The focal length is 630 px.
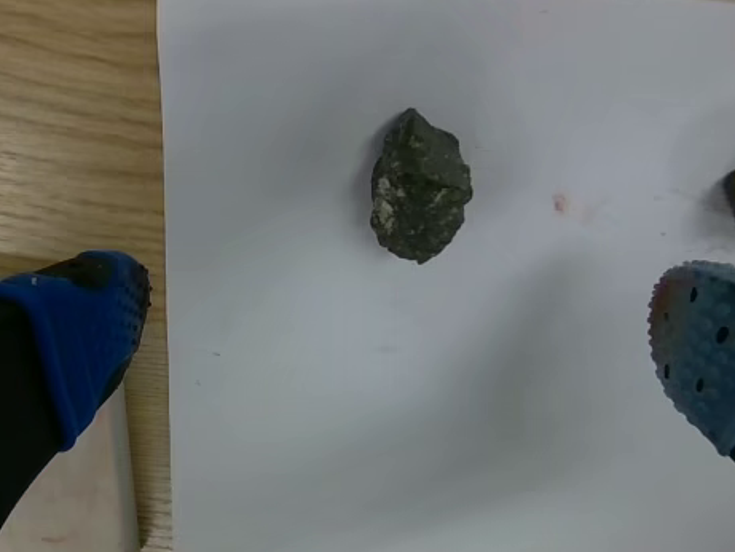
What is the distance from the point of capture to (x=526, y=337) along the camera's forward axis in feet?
0.525

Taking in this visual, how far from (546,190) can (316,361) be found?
0.231ft

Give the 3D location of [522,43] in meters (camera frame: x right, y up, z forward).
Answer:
(0.031, 0.047, 0.128)

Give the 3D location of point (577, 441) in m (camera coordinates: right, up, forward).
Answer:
(0.057, -0.045, 0.175)

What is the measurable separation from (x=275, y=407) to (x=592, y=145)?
103 mm

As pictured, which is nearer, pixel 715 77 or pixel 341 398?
pixel 715 77

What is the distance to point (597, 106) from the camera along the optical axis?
0.134 metres

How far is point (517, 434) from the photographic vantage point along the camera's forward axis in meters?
0.174

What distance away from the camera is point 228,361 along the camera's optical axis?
0.163 m

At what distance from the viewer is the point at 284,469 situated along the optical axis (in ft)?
0.591

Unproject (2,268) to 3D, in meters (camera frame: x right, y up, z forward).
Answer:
(-0.091, 0.002, 0.150)

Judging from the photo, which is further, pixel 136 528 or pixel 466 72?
pixel 136 528

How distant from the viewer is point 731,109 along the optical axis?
13.4cm

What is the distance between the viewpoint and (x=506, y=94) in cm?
13.3

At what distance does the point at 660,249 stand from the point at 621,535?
0.311 ft

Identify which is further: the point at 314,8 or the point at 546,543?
the point at 546,543

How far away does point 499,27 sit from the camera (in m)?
0.127

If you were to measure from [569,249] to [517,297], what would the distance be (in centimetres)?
1.7

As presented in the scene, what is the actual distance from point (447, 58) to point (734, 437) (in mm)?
85

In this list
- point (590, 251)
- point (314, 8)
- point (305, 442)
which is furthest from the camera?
point (305, 442)

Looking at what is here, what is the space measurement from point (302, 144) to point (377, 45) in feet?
0.085

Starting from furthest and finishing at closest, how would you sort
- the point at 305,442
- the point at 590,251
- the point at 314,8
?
the point at 305,442 > the point at 590,251 > the point at 314,8

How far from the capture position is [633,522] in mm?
190
